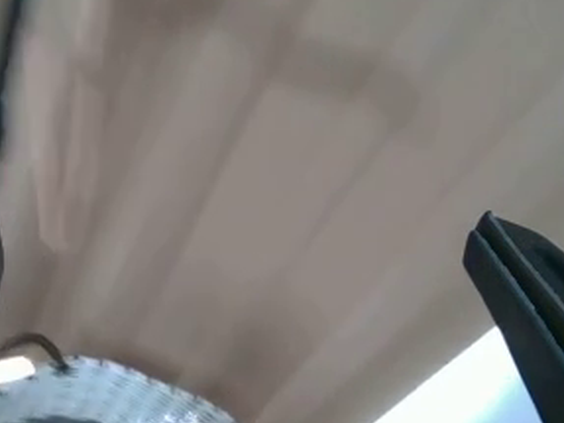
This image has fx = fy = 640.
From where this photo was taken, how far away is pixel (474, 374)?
106.2 centimetres
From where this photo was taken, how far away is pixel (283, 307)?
104.7 centimetres
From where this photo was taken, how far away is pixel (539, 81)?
78.6 centimetres
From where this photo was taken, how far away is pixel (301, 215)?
91.9 centimetres
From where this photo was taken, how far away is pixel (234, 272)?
99.6 centimetres
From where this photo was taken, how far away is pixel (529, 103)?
80.5 centimetres
